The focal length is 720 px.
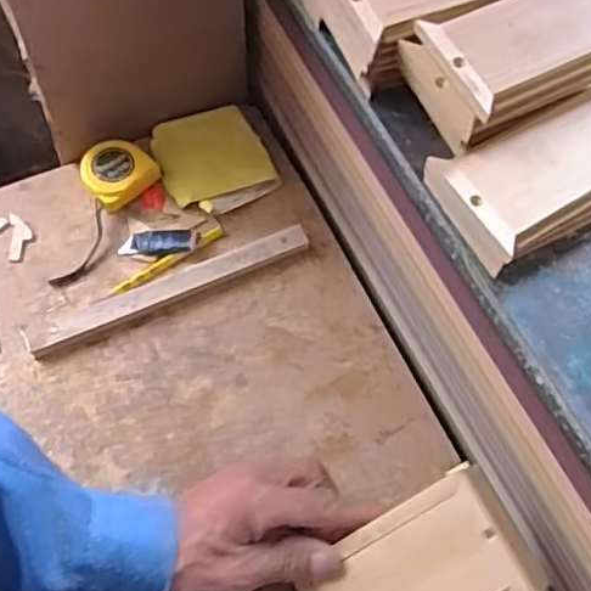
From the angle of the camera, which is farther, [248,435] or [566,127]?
[248,435]

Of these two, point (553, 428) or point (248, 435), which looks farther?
point (248, 435)

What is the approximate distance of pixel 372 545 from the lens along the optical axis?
434 millimetres

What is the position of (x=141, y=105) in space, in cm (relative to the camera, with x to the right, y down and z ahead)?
(-13.3, -16.4, 62.4)

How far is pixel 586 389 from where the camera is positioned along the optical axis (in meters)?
0.388

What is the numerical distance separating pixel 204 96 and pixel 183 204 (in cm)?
10.2

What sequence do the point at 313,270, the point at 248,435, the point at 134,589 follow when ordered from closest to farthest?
1. the point at 134,589
2. the point at 248,435
3. the point at 313,270

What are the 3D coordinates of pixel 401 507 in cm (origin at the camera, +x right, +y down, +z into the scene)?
(6.3, 12.5, 43.0)

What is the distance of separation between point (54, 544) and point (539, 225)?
1.034 feet

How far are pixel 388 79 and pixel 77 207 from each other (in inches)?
11.64

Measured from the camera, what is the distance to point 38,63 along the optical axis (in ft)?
1.797

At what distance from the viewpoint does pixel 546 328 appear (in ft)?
1.324

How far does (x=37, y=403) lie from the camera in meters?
0.541

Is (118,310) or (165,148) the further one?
(165,148)

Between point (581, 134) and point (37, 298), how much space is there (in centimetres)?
41.8

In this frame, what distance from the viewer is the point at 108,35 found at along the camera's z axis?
0.560 m

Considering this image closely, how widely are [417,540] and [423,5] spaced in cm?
31.8

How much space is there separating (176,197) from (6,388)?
0.207 metres

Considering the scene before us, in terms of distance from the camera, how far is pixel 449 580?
411 millimetres

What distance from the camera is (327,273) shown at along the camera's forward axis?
597 millimetres

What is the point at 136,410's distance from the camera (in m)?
0.540

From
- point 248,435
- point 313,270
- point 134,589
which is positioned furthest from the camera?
point 313,270

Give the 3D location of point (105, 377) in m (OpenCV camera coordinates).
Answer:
(-0.144, 0.062, 0.551)
